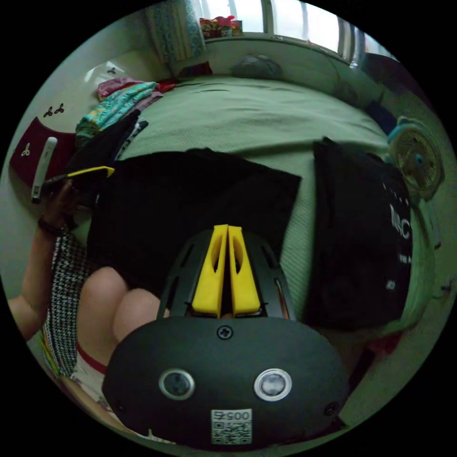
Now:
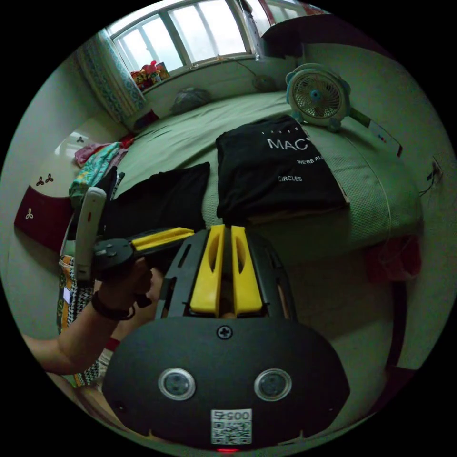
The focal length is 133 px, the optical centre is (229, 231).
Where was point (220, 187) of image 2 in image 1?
[324, 256]
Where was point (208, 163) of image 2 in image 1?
[298, 178]
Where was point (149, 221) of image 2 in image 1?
[170, 237]
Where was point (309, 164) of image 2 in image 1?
[402, 263]
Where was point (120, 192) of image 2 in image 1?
[134, 152]
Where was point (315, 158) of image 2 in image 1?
[408, 258]
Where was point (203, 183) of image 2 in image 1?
[287, 215]
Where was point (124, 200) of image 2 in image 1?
[135, 167]
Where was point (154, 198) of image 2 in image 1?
[187, 192]
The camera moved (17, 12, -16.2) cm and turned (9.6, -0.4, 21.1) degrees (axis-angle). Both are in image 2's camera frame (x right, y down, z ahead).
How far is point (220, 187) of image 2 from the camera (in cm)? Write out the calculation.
Match in image 1: (324, 256)
Lens distortion: too large to triangulate
Estimated depth ≈ 31.9 cm
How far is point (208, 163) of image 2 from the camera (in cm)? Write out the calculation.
Match in image 1: (298, 178)
Lens distortion: too large to triangulate
Estimated depth ≈ 41.1 cm
